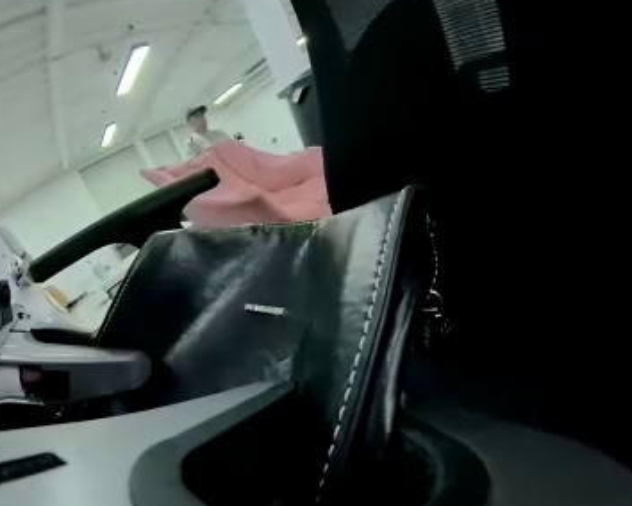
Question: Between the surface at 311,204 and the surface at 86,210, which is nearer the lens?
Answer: surface at 311,204

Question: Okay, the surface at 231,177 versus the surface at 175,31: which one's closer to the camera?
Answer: surface at 231,177

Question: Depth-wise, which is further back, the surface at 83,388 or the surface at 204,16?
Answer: surface at 204,16

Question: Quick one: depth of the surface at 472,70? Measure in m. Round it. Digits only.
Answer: 0.2

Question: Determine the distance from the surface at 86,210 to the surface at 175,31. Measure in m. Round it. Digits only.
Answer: 4.1

